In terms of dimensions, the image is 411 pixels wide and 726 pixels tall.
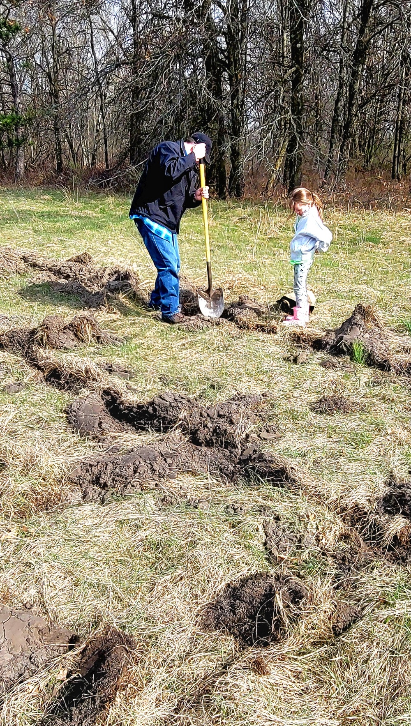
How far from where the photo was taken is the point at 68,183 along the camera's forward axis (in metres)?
15.1

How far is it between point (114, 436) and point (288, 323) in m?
2.49

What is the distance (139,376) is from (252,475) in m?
1.59

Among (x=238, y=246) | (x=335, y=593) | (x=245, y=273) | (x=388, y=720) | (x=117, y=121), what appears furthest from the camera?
(x=117, y=121)

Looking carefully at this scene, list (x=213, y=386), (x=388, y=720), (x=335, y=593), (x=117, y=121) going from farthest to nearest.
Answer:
(x=117, y=121)
(x=213, y=386)
(x=335, y=593)
(x=388, y=720)

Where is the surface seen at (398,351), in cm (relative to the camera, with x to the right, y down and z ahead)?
(169, -10, 481)

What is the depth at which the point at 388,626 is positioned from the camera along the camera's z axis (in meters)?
2.32

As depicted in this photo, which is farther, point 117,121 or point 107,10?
point 107,10

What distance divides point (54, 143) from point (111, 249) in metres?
11.9

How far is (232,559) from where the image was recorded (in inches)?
106

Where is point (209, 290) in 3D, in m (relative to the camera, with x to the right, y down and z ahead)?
(0.05, -0.77, 5.88)

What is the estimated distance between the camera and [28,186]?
16.0 metres

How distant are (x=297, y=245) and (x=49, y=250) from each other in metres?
4.42

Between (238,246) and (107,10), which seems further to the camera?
(107,10)

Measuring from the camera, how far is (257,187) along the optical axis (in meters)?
13.8

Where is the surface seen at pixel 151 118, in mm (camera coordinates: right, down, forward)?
(-1147, -5228, 11773)

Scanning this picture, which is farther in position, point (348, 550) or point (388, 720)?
point (348, 550)

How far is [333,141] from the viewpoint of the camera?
1227cm

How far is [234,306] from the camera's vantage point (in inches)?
233

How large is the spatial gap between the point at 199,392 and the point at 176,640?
213 centimetres

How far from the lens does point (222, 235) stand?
31.4 ft

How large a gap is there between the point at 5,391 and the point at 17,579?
6.35 feet

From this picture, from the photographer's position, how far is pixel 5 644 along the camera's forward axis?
227 cm
